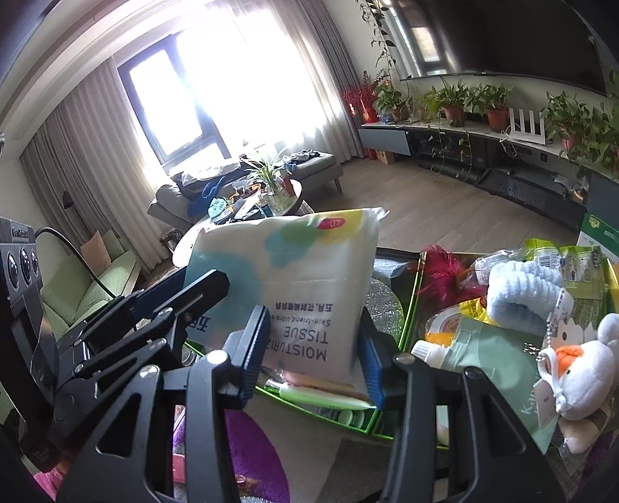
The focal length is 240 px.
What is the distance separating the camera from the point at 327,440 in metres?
0.186

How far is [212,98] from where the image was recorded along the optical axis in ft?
6.010

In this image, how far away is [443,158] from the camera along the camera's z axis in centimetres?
141.3

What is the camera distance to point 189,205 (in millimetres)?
1453

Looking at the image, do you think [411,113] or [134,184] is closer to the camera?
[411,113]

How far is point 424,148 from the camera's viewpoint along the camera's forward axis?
1506 millimetres

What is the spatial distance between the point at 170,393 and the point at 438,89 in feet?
6.279

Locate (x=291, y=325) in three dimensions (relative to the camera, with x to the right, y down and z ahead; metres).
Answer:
(-0.009, 0.035, 0.108)

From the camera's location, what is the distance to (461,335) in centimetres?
14.9

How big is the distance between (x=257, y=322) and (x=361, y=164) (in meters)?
2.471

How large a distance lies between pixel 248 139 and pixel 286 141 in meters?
0.396

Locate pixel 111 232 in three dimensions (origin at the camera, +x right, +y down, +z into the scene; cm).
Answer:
(-200.0, -19.9, 175.1)

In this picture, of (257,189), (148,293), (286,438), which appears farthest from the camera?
(257,189)

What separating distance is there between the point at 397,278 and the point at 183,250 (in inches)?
44.61

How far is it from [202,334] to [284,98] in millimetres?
2503

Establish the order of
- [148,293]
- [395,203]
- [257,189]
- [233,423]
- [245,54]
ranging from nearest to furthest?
1. [148,293]
2. [233,423]
3. [257,189]
4. [395,203]
5. [245,54]

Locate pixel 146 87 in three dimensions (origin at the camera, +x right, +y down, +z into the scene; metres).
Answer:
(-1.623, -1.625, 1.484)

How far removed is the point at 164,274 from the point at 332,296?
2.400 metres

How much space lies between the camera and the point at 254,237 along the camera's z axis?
14.4 cm

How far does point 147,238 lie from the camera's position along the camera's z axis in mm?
2069

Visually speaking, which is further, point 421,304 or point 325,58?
point 325,58

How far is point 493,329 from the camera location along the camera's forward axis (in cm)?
13.8

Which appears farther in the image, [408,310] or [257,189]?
[257,189]
